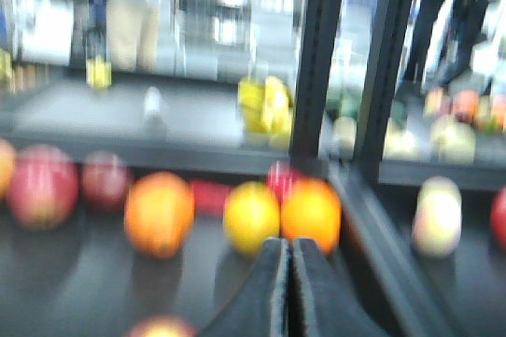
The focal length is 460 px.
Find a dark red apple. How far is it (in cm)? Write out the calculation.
Position in the image: (107, 178)
Opposite edges: (82, 176), (129, 187)
Span in the image = √((129 - 82)² + (187 - 176)²) = 48 px
Actual span ≈ 7.2 cm
Distance = focal length · actual span / span in the image = 460 · 7.2 / 48 = 69.0 cm
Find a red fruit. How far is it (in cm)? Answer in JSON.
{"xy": [282, 176], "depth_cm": 80.8}
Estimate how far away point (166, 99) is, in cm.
148.9
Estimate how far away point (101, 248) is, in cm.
65.7
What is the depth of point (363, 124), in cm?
87.2
